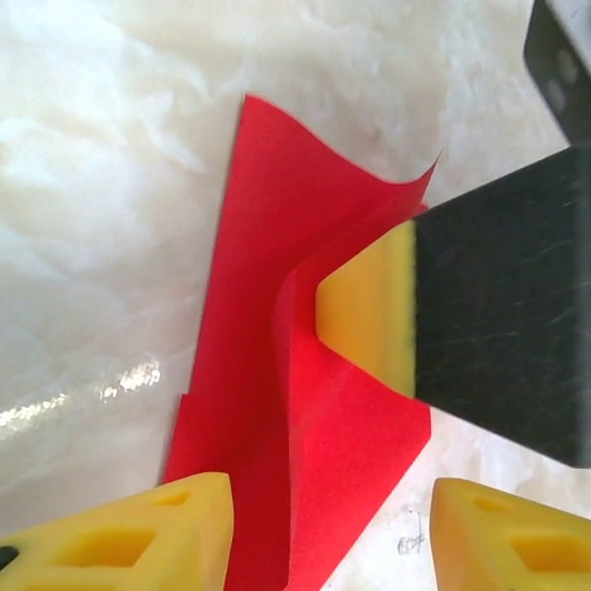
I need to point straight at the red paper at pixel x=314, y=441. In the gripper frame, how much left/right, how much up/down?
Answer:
left: 0.2 inches, down: 1.3 inches
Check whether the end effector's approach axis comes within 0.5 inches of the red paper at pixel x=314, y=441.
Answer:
no
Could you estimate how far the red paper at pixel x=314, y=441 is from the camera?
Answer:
6.1 inches
